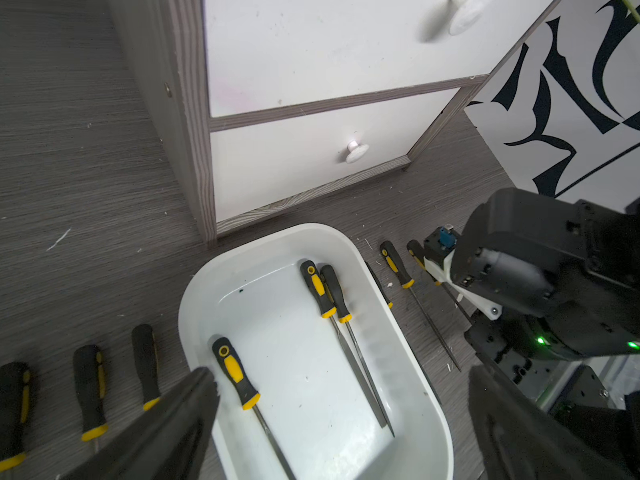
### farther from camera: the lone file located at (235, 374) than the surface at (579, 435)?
No

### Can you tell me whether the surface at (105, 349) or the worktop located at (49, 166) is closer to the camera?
The surface at (105, 349) is nearer.

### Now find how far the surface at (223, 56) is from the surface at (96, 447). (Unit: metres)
Somewhere around 0.268 metres.

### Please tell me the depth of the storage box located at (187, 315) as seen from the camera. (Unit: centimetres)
It's about 20.7 centimetres away.

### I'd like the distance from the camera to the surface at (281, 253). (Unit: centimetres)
The camera is 28.3 centimetres from the surface at (281, 253).

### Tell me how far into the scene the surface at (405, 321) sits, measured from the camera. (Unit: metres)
Looks like 0.324 metres.

